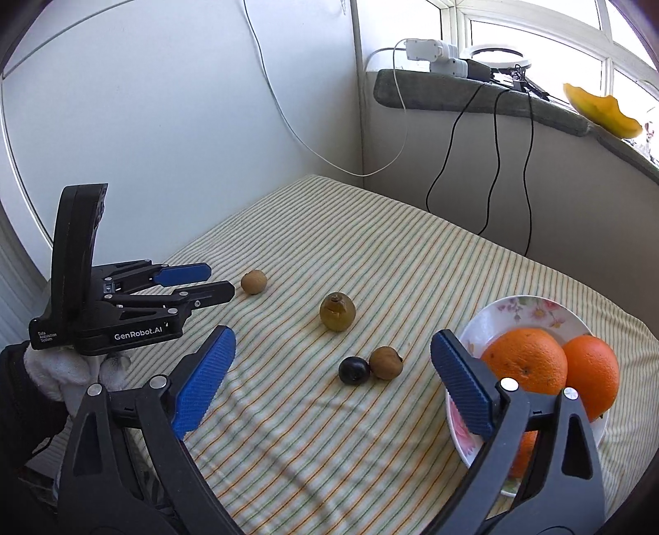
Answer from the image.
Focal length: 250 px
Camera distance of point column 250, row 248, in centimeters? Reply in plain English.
I'd estimate 32.3 centimeters.
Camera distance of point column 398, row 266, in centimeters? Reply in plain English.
I'd estimate 27.2 centimeters.
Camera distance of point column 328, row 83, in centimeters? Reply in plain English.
I'd estimate 40.8 centimeters.
